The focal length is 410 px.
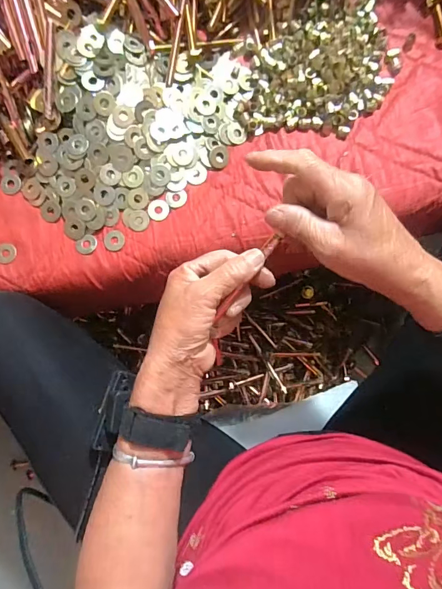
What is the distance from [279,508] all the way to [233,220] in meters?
0.264

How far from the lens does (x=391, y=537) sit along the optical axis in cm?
26.7

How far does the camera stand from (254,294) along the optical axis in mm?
648

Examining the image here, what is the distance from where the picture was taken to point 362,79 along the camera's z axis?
421 millimetres

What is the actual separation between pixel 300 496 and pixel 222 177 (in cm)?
30.5

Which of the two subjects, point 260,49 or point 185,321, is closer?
point 185,321

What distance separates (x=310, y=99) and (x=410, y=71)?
11.1cm

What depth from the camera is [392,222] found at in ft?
0.980

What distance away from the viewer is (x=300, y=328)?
677 mm

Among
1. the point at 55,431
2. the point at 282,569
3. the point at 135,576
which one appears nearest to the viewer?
the point at 282,569

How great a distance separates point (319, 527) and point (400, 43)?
1.535 feet

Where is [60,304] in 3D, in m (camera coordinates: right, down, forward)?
(-0.171, 0.011, 0.420)

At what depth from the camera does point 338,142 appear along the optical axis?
1.403 ft

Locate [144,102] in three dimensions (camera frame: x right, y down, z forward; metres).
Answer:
(-0.077, -0.188, 0.404)

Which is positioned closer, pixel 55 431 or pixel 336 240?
pixel 336 240

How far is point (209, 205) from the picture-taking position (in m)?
0.417

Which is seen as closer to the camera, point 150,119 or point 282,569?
point 282,569

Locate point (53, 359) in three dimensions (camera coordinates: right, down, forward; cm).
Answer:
(-16.6, 6.5, 38.9)

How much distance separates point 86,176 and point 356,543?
15.29 inches

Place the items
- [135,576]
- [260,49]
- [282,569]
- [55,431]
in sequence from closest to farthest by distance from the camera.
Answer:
[282,569], [135,576], [55,431], [260,49]

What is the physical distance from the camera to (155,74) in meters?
0.417

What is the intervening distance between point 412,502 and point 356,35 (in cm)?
43.2

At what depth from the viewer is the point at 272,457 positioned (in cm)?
37.7
